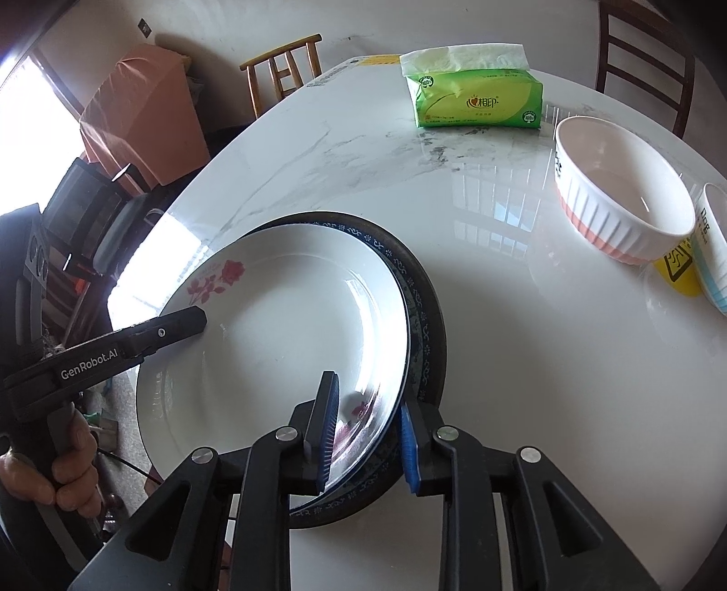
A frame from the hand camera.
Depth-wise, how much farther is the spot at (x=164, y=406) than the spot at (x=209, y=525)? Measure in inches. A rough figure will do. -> 4
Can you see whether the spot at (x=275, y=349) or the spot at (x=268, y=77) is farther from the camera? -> spot at (x=268, y=77)
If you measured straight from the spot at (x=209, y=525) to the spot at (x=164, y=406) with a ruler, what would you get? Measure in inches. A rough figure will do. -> 5
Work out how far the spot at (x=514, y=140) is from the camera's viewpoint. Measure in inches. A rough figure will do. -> 8
